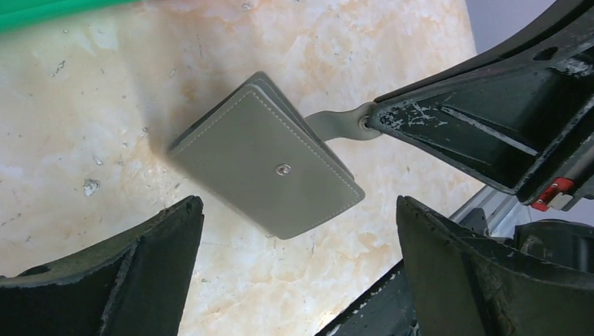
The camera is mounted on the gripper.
Which is nearer to us in this shot, pixel column 311, row 6 or the thin strap located at column 336, row 122?

the thin strap located at column 336, row 122

Please report the distance between the lens and pixel column 552, row 322. Use metres.

roughly 0.058 metres

Distance of pixel column 570, row 228 relative to the thin strap located at column 336, row 122? Use metres.

roughly 0.294 metres

